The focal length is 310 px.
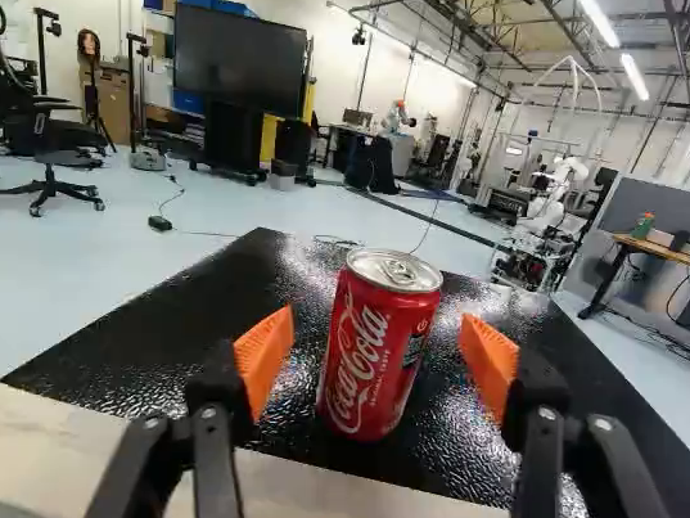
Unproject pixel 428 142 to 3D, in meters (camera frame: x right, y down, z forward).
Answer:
(2.152, -2.988, 7.738)

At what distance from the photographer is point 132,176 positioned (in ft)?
11.705

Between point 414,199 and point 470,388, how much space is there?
581.7cm

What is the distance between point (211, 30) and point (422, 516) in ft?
14.812

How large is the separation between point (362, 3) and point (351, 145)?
263.4 centimetres

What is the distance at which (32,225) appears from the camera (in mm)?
2079

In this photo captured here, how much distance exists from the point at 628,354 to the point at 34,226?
404.4cm

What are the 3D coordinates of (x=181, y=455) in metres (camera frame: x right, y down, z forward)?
(-0.057, 0.069, 0.112)

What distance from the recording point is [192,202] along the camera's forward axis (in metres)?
3.140

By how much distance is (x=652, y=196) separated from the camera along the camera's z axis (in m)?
2.299

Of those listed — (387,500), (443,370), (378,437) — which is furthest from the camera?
(443,370)

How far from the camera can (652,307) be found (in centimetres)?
237.7

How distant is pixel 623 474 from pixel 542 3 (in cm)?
729.8

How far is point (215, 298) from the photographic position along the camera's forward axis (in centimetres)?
31.9

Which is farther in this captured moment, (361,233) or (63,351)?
(361,233)

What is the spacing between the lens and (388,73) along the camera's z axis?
6.945 metres

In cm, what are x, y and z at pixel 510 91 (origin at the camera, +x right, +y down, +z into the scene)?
(408.8, -412.4, 720.9)

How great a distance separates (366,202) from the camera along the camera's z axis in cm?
479.5

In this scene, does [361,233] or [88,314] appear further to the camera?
[361,233]

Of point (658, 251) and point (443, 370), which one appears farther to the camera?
point (658, 251)

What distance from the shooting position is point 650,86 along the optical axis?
5567mm

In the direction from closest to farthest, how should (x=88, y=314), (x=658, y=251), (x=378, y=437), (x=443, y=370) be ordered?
(x=378, y=437), (x=443, y=370), (x=88, y=314), (x=658, y=251)

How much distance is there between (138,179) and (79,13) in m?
3.251
